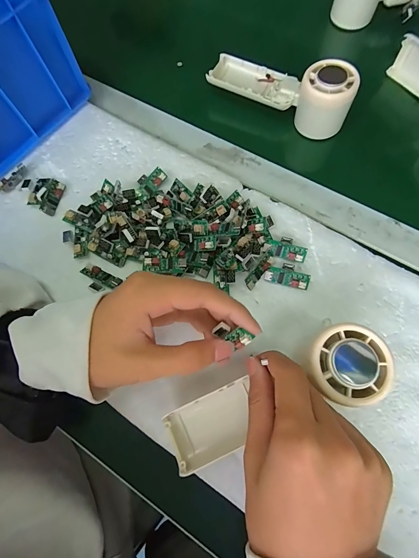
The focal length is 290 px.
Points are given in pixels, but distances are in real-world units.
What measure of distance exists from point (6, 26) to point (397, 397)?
1.499 ft

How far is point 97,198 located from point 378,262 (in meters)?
0.279

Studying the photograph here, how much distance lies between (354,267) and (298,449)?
0.186 meters

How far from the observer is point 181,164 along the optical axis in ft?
1.043

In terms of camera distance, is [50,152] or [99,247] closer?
[99,247]

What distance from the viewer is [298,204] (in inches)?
12.25

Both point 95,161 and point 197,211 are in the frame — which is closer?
point 197,211

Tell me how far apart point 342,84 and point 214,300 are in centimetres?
26.3

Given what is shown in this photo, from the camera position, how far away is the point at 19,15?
0.259 m

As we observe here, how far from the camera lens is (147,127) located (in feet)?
1.152

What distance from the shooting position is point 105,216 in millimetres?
281

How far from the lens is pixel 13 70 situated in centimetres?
28.4

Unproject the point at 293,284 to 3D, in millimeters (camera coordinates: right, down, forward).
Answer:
(76, 5, 264)

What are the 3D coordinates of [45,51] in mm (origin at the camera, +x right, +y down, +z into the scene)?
(-165, -228, 297)

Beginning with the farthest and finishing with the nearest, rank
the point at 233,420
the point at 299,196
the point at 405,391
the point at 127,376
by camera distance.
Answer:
the point at 299,196 > the point at 405,391 > the point at 233,420 > the point at 127,376

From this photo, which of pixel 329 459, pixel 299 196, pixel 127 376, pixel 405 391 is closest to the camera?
pixel 329 459

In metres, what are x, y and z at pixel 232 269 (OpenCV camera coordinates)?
(0.021, -0.009, 0.264)

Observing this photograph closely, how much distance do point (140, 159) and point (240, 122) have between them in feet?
0.489

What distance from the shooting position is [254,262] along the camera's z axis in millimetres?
270

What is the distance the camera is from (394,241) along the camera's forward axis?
0.292 m

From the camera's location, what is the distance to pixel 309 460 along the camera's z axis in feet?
0.467

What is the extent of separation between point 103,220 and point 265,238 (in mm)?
157

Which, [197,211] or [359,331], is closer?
[359,331]
